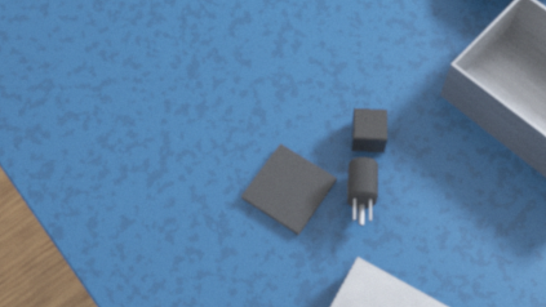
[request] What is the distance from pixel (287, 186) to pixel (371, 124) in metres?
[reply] 0.09 m
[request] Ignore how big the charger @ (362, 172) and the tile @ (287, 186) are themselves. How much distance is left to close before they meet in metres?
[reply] 0.01 m
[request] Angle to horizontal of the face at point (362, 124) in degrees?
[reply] 1°
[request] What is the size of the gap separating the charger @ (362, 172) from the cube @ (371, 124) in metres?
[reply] 0.02 m
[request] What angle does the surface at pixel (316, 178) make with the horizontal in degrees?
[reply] 0°
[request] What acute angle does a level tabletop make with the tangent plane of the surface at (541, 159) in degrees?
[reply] 90°
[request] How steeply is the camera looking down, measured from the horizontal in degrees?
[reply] 67°
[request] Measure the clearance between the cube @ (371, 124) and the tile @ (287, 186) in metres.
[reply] 0.03 m
